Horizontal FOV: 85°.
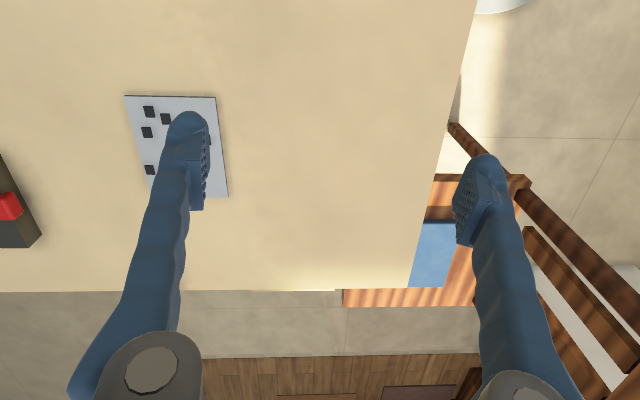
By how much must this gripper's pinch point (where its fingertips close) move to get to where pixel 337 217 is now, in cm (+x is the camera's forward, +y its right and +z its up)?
(42.0, 2.2, -5.0)

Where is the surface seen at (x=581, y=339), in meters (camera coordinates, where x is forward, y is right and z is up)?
(1.428, 1.073, -0.572)

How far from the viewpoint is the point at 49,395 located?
225.4cm

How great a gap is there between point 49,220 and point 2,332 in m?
1.96

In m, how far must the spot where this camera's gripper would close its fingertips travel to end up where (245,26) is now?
0.33

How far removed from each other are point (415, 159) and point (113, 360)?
518mm

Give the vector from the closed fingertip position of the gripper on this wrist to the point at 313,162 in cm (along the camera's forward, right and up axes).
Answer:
(36.0, -1.8, 3.8)

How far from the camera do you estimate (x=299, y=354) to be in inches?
83.65

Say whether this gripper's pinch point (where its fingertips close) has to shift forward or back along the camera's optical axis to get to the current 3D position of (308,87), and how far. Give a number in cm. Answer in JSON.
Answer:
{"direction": "forward", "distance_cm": 29.7}

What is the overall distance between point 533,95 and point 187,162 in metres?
1.48

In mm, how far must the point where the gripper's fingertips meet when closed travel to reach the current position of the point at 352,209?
417

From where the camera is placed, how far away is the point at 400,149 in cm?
53.0

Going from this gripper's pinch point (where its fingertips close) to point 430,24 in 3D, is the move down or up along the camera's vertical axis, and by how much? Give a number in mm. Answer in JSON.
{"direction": "up", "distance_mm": 200}

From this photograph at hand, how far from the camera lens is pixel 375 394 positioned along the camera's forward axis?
7.903ft

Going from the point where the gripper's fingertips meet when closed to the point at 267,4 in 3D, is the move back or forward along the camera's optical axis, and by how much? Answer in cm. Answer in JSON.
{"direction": "forward", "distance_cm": 24.1}

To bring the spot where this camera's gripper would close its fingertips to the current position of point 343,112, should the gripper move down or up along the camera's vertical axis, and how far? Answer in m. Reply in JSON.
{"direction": "up", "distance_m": 0.104}

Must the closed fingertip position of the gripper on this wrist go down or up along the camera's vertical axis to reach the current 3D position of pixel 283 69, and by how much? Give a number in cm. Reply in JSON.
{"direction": "up", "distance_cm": 15.2}

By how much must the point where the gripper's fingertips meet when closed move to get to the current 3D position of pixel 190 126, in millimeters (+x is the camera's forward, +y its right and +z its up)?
(-24, -65, 12)

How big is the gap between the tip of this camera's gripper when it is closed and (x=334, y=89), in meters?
0.33

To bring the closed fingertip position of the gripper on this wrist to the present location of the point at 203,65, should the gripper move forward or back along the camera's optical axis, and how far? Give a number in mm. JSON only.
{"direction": "forward", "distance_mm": 276}
